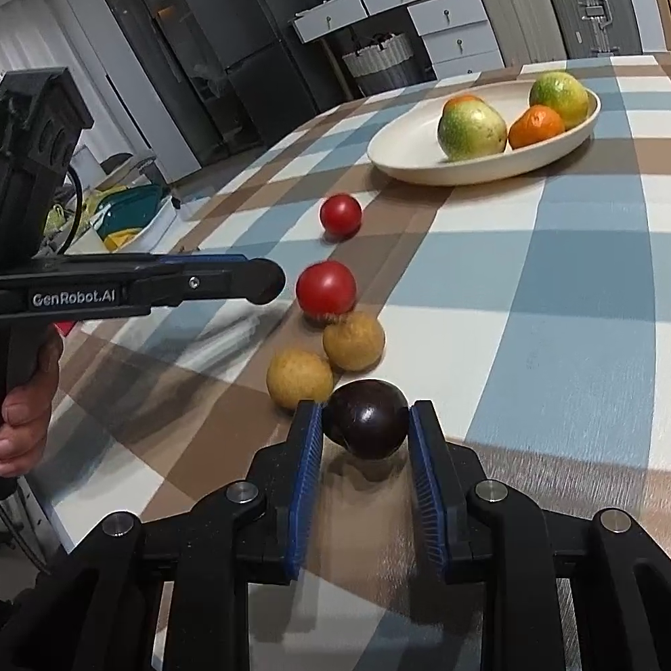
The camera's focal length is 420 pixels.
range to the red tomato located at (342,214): 271 millimeters
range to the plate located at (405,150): 350 millimeters
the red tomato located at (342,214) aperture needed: 28 millimeters
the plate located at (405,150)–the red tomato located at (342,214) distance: 124 millimeters
